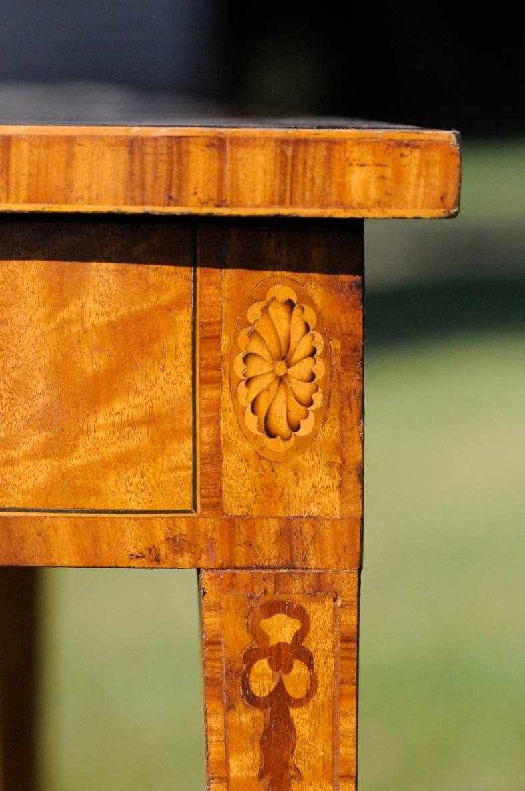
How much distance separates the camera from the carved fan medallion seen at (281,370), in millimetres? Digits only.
425
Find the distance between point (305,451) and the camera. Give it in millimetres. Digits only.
426
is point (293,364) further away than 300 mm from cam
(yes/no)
Yes.
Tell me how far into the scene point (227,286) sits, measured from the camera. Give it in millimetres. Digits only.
422
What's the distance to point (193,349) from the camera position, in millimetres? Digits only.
424
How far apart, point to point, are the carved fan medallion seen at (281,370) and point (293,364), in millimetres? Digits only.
4
